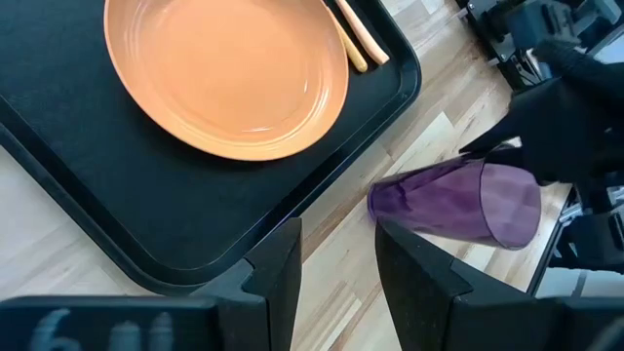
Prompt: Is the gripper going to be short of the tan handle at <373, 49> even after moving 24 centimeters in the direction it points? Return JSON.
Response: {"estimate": true}

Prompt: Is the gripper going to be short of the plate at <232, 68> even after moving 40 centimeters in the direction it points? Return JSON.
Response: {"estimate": false}

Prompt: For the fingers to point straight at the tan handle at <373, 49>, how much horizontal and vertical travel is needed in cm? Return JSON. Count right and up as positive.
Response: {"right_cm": 7.1, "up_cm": 7.5}

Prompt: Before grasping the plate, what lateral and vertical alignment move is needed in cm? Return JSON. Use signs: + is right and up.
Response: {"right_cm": -10.0, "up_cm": 5.1}

